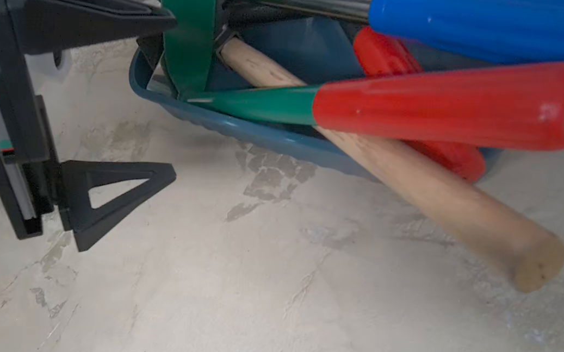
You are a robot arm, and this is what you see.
Is the camera closer to pixel column 376, row 348 than to pixel column 194, row 170?
yes
From where this photo was taken, how far away is pixel column 501, row 31?
~17.6 cm
What distance separates pixel column 93, row 120 from the camera?
~51.0 cm
